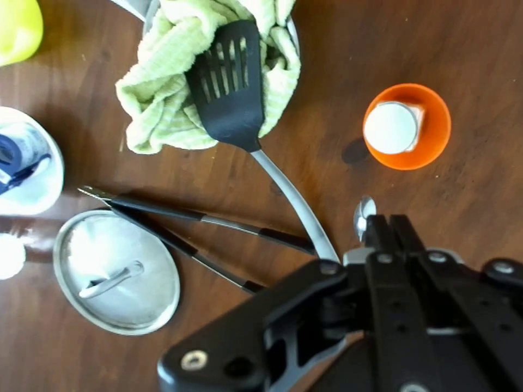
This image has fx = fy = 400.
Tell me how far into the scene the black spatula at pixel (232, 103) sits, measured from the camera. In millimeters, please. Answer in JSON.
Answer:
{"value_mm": 367}
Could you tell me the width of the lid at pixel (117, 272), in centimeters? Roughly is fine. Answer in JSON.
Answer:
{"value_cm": 19}
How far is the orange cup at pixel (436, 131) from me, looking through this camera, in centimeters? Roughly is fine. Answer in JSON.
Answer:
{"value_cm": 37}
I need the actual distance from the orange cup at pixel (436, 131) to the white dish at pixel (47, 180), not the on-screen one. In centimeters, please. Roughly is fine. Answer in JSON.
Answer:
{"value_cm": 48}
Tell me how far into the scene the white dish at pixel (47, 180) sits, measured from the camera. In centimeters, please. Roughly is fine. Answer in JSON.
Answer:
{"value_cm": 51}
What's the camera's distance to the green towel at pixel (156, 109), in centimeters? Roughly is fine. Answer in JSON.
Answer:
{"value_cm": 37}
